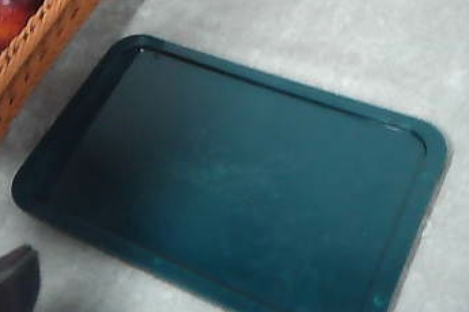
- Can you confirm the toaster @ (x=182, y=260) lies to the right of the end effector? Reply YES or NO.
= no toaster in this image
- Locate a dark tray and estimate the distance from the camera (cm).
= (x=241, y=186), 40 centimeters
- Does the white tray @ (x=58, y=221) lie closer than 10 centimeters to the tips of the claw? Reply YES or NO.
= not in this picture
